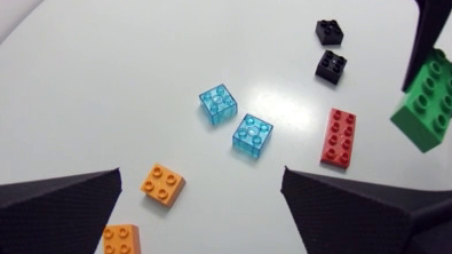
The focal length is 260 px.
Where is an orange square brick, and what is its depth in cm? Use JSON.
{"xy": [161, 185], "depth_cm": 23.7}
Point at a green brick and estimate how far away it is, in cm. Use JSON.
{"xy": [421, 117], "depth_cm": 9.8}
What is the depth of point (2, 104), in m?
0.362
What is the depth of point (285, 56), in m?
0.323
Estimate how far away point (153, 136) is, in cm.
28.9
